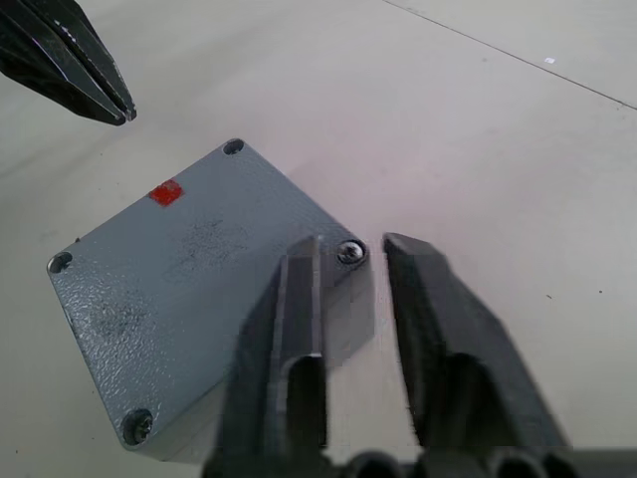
- Pixel <173, 323> to pixel <197, 212>, how far? (Unit: centimeters) Roughly is fine. Leave out the unit.
= 4
- Estimate depth: the lid at <199, 268>. (Unit: centimeters) Roughly is fine. Leave out the unit.
= 11
- Can you tell how much farther the camera is from pixel <619, 237> than from pixel <200, 300>? (Unit: centimeters) Roughly is fine. Leave out the unit.
= 4
- How far from the camera would you say pixel <171, 252> is? (Unit: centimeters) Roughly is fine. Leave out the unit.
= 12
- Quick one: depth of pixel <383, 218>? (Unit: centimeters) Roughly is fine. Leave out the unit.
= 18
- What depth does the camera see pixel <173, 323> at? (Unit: centimeters) Roughly is fine. Leave out the unit.
= 11
- Range to pixel <197, 212>? (Unit: centimeters) Roughly is fine. Leave out the unit.
= 13
